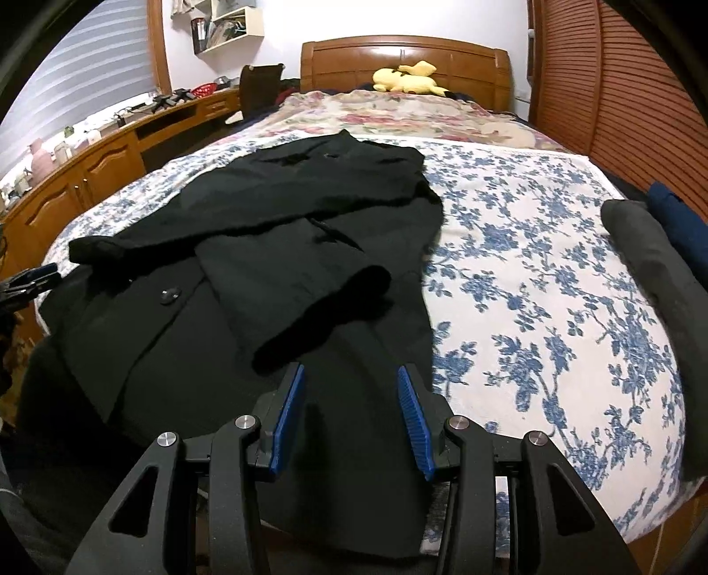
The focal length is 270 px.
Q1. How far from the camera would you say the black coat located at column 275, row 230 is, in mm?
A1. 250 millimeters.

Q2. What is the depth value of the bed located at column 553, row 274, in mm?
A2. 221 millimeters.

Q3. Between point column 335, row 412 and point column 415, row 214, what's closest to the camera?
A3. Point column 335, row 412.

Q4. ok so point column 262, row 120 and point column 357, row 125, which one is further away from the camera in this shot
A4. Point column 262, row 120.

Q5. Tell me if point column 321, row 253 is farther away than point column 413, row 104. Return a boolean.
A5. False

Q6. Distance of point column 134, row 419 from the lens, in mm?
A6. 129 millimeters.

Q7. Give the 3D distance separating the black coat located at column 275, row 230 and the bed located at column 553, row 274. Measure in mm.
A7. 282 millimeters.

